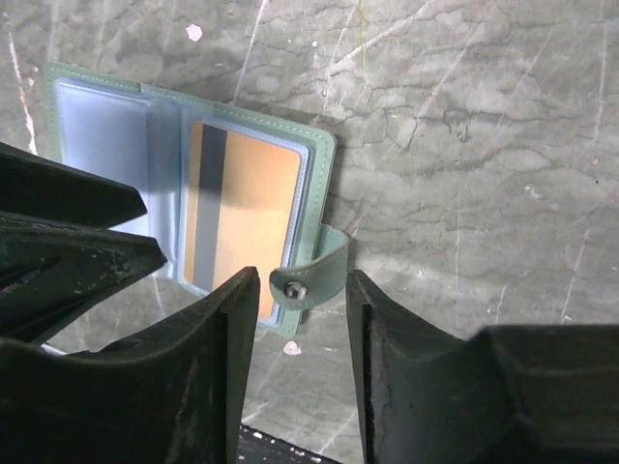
Counting only the direction the gripper points, the card holder at (x=128, y=132) is ahead of the jaw tips by 0.069m.
The horizontal offset in the image from the tool tip to the card holder at (x=128, y=132) is 0.088m to the left.
